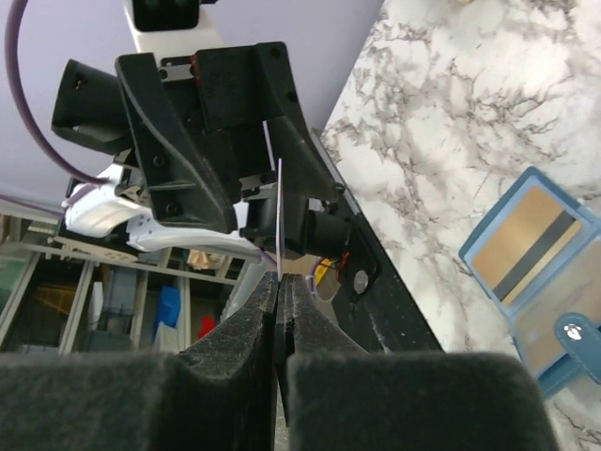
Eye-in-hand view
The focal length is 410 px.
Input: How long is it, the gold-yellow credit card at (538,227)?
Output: 8.5 cm.
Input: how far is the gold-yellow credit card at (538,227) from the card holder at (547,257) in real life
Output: 2.4 cm.
